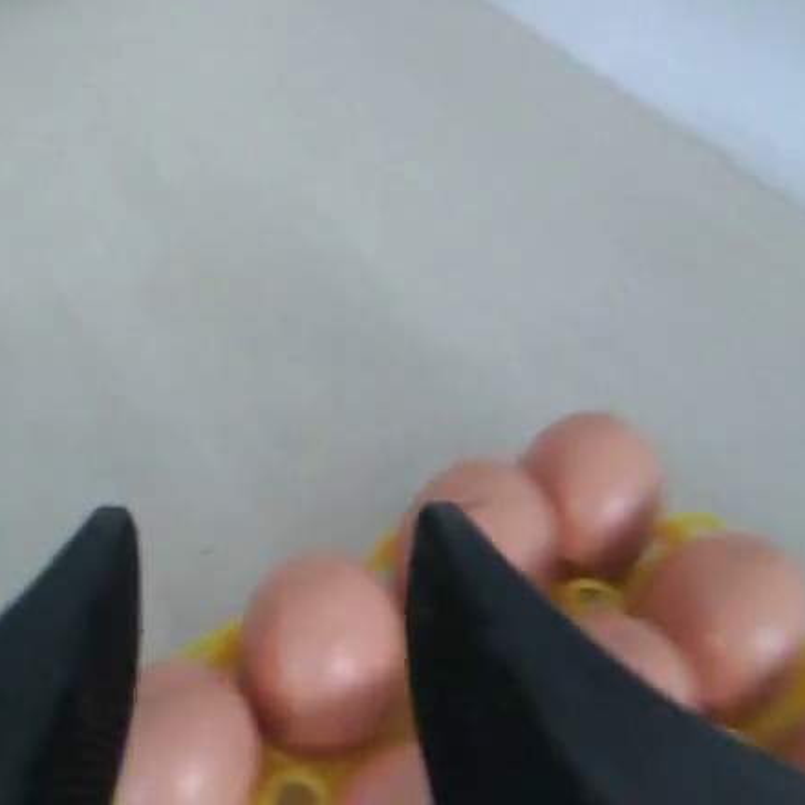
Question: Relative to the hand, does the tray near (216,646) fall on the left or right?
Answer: left

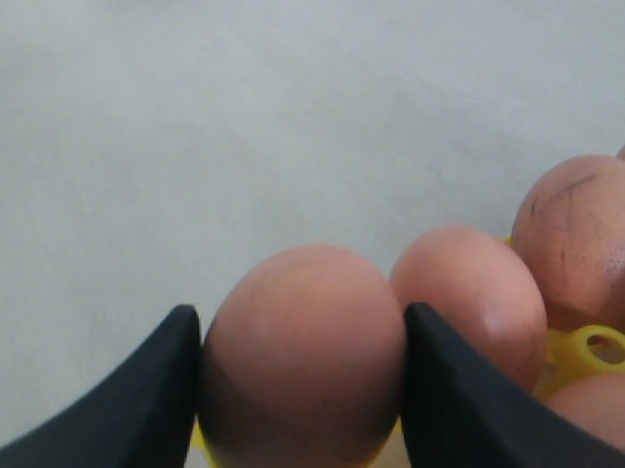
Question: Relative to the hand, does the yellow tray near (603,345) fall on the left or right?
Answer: right

